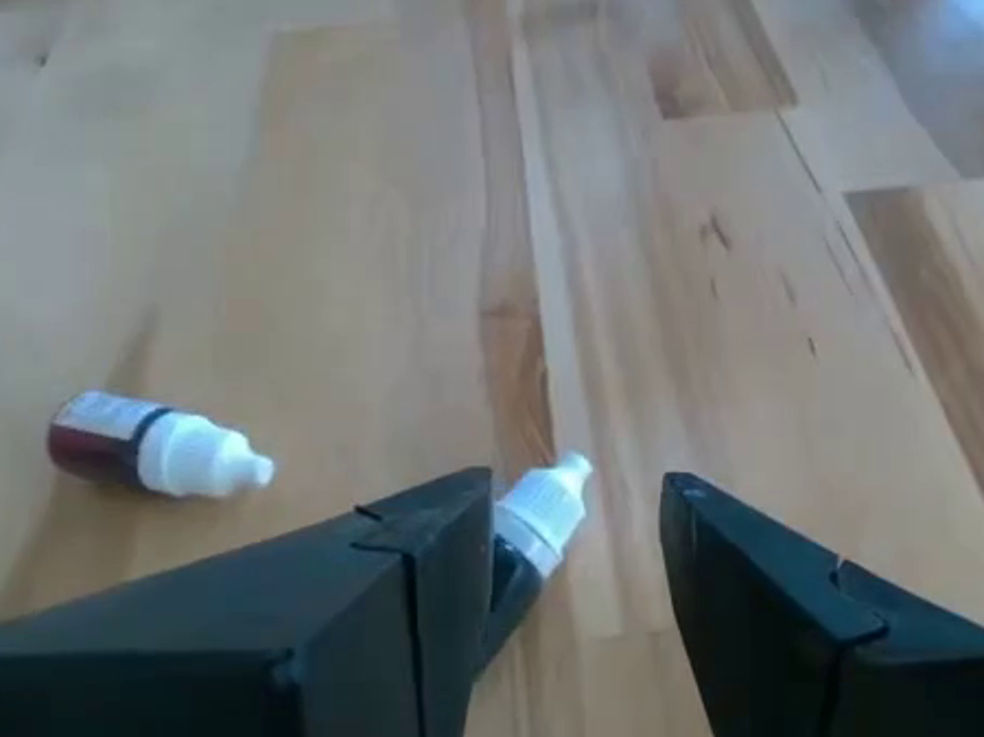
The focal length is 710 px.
What's the white cap at pixel (541, 510)'s width?

1.4 centimeters

how big is the bottle at pixel (134, 442) lengthwise

4.9 centimeters

I need the width of the bottle at pixel (134, 442).

1.8 centimeters

distance from the bottle at pixel (134, 442) to the white cap at pixel (541, 510)?

8.8 centimeters

Say the depth of the white cap at pixel (541, 510).

13.7 centimeters

What's the depth to the bottle at pixel (134, 442)?

15.0 centimeters

